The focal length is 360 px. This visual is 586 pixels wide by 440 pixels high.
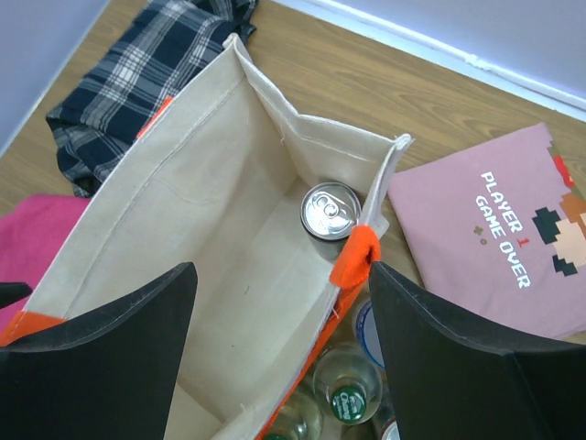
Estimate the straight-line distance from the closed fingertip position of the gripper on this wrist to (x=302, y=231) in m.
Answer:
0.32

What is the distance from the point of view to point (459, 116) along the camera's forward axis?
0.48 meters

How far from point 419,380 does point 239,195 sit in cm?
29.2

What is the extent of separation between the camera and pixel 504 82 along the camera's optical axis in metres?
0.48

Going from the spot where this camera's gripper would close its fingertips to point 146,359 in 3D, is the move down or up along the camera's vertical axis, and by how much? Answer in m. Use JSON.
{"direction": "down", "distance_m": 0.019}

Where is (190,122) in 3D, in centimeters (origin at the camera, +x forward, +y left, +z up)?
(26.3, 7.7, 7.3)

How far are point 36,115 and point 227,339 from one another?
1.557ft

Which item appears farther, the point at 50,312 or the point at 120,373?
the point at 50,312

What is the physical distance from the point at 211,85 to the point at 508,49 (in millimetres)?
409

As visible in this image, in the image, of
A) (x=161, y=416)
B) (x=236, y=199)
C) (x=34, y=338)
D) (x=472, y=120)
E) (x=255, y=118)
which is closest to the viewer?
(x=34, y=338)

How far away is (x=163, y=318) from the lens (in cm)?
11.1

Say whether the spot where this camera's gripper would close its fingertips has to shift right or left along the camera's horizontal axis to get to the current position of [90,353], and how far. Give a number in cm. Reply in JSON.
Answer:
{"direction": "left", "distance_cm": 3.6}

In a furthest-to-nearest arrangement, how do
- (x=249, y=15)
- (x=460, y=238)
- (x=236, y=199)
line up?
(x=249, y=15), (x=460, y=238), (x=236, y=199)

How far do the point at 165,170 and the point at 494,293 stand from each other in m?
0.37

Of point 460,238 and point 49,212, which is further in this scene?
point 49,212

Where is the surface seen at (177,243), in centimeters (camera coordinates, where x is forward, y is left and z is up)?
(31.5, 10.4, -1.9)

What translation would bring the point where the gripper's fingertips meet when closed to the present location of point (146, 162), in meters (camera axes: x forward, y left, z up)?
(0.112, 0.103, 0.063)

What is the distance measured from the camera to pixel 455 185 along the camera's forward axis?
442 millimetres

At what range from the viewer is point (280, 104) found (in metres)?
0.24

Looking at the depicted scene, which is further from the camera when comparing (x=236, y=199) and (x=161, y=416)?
(x=236, y=199)

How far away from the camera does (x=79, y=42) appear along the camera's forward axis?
602mm

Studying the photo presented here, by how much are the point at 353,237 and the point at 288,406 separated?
0.625 feet

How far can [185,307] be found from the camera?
0.437 feet

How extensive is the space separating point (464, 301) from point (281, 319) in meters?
0.22

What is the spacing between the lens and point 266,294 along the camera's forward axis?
1.513ft

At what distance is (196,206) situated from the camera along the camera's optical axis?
0.31 m

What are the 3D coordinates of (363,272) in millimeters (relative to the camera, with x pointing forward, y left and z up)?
(208, -40, -29)
